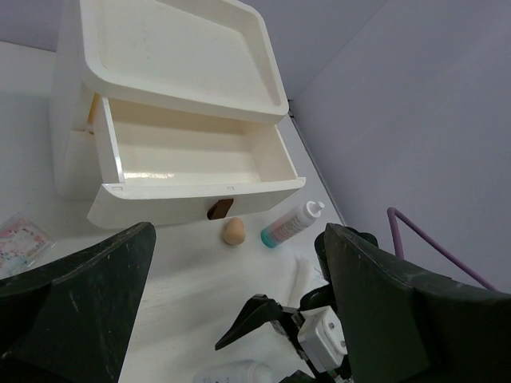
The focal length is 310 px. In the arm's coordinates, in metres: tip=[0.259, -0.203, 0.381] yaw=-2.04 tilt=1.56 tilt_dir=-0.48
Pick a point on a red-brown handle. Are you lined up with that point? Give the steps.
Red-brown handle: pixel (219, 209)
Going straight down, the gripper lands at: (82, 357)
Error right in the picture ≈ 0.071 m
Error up in the picture ≈ 0.135 m
Picture right, in the arm's axes = (cos(yaw), sin(yaw)) = (cos(-2.04), sin(-2.04)) = (-0.452, -0.892)
Picture up, in the arm's axes = (-sin(yaw), cos(yaw)) = (0.892, -0.452)
Move = error right × picture right + error up × picture up = 0.071 × (-0.452, -0.892) + 0.135 × (0.892, -0.452) = (0.088, -0.124) m
Goal = tip + move = (0.259, -0.203) + (0.088, -0.124) = (0.347, -0.327) m
Distance to move = √(0.088² + (-0.124)²) = 0.152 m
Lined up (within 0.02 m)? 0.152 ≥ 0.02, so no
